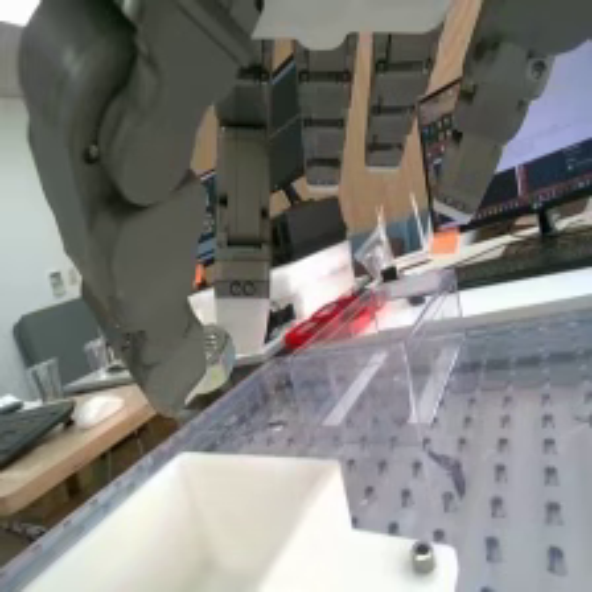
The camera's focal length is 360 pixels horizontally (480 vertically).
Q: From where this photo was taken, how far away is the spot at (350,233)? Give it in inches.
A: It's about 120.6 in away.
Q: For this image, determine the depth of the spot at (471,281). Give it in inches.
A: Close to 33.7 in.
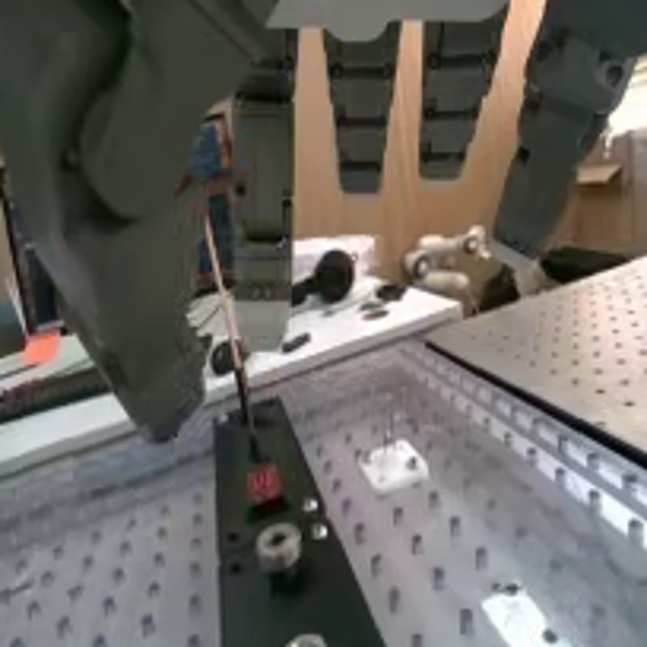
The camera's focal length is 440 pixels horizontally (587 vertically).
Q: From where this photo was taken, how far away is the spot at (52,451)? Give it in inches.
A: It's about 28.0 in away.
Q: For this image, determine the depth of the spot at (499,547). Give it in inches.
A: Close to 8.9 in.
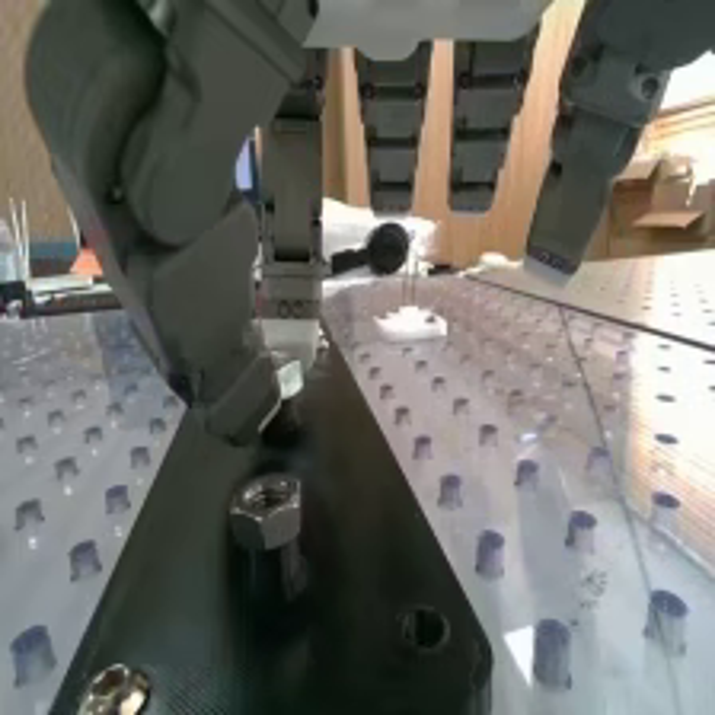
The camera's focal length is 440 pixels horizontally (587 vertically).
Q: From where this photo was taken, how far away is the spot at (87,668)? Give it in inches.
A: It's about 2.9 in away.
Q: For this image, determine the depth of the spot at (266,636). Give it in inches.
A: Close to 3.0 in.
